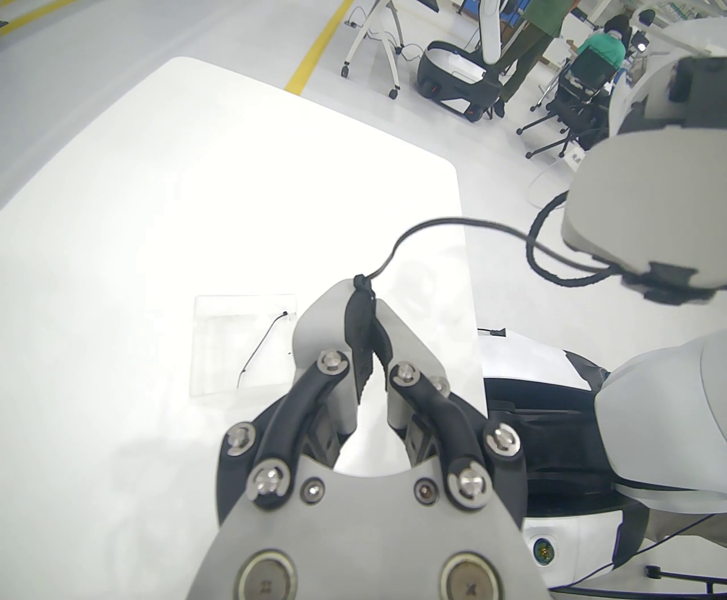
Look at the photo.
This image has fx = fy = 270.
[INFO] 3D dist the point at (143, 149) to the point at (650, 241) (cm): 50.0
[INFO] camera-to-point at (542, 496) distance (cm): 58.3
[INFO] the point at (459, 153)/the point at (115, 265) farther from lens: point at (459, 153)
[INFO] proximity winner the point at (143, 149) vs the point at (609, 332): point at (143, 149)
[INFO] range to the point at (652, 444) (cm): 32.8
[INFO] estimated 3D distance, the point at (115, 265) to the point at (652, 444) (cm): 68.5
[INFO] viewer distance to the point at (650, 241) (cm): 6.3
